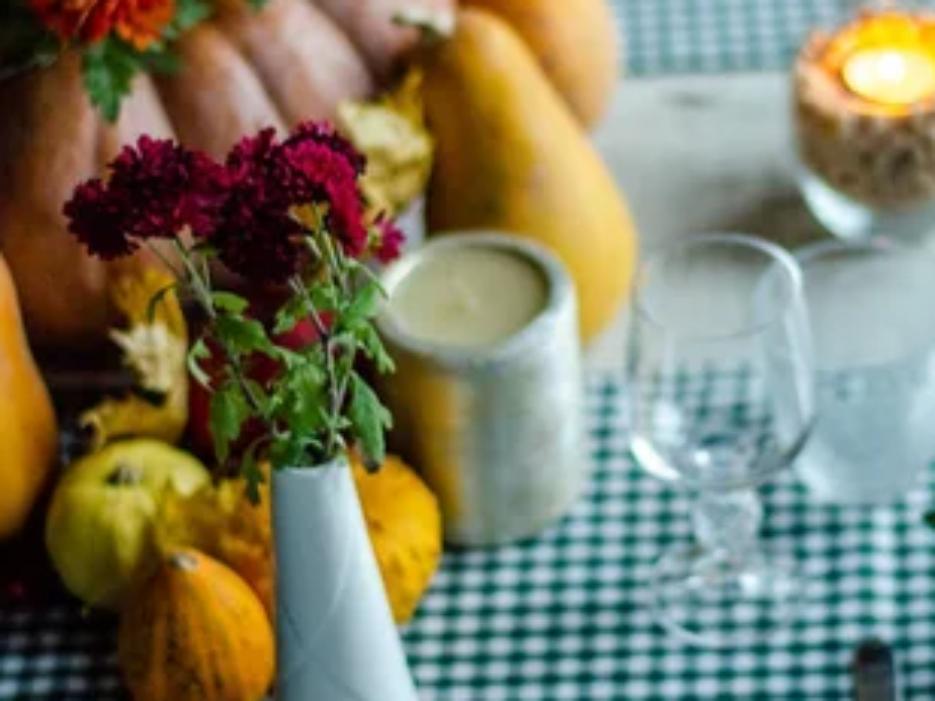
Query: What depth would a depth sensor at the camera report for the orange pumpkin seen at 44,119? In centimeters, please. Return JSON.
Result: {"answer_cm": 150}
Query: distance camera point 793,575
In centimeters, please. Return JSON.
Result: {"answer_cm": 151}
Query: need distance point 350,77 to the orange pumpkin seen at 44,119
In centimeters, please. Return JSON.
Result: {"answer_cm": 14}
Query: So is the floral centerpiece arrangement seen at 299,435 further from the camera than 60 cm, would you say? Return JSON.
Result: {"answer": true}
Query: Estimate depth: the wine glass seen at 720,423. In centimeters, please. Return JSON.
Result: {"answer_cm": 151}
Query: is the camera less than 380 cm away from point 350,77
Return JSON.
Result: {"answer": true}
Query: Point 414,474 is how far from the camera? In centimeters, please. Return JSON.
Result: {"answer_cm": 149}
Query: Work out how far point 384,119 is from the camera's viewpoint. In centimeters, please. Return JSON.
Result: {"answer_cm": 155}
